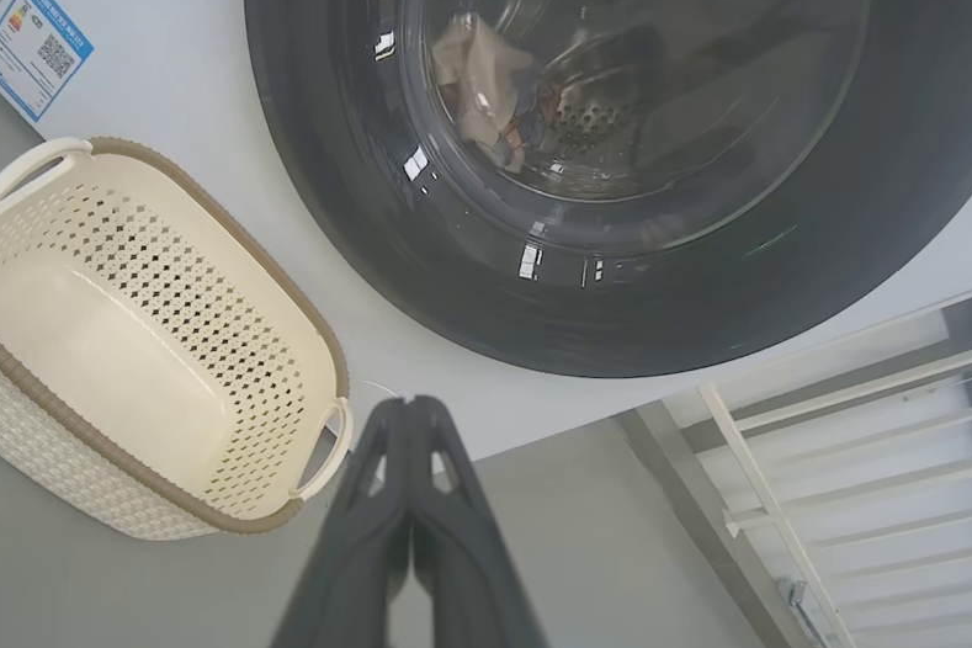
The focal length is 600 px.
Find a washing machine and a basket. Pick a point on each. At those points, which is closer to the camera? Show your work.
Washing machine: at (626, 127), depth: about 45.3 cm
Basket: at (127, 349), depth: about 51.7 cm
Depths: 45.3 < 51.7
Closer to the camera: washing machine
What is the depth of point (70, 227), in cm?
47.1
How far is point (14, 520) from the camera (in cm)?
39.2
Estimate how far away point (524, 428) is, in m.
0.574
